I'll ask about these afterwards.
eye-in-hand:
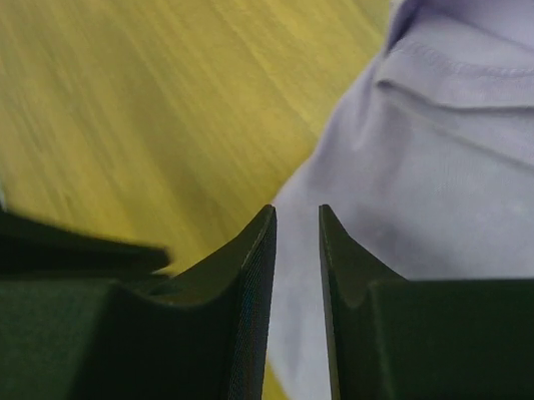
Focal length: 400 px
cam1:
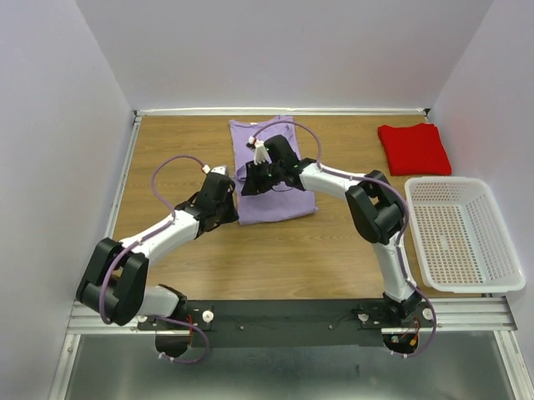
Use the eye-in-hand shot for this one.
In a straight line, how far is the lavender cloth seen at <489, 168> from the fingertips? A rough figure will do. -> 3 inches
